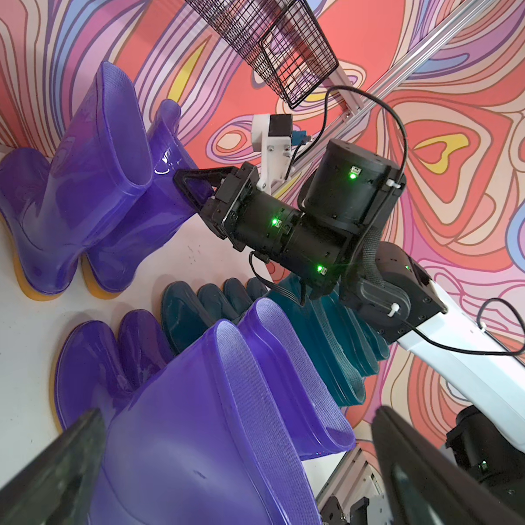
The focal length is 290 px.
**Question:** In your own frame, how far and which ways do you need to move to touch the translucent purple rubber rain boots at 89,190? Use a full sentence.
**Answer:** Relative to the gripper's fingertips, the translucent purple rubber rain boots at 89,190 is positioned 14.1 centimeters to the left, 1.6 centimeters up and 21.3 centimeters forward.

